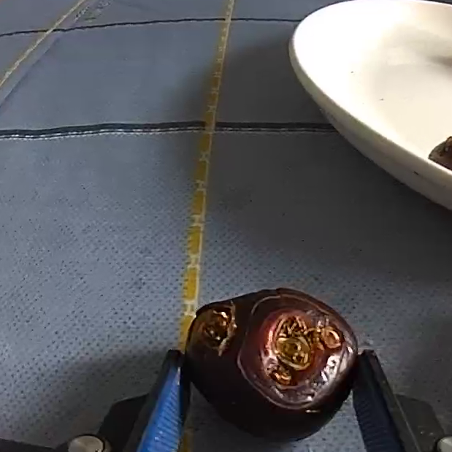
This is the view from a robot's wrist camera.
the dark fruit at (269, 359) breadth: 4 cm
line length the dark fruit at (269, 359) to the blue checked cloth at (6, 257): 12 cm
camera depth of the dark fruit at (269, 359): 11 cm
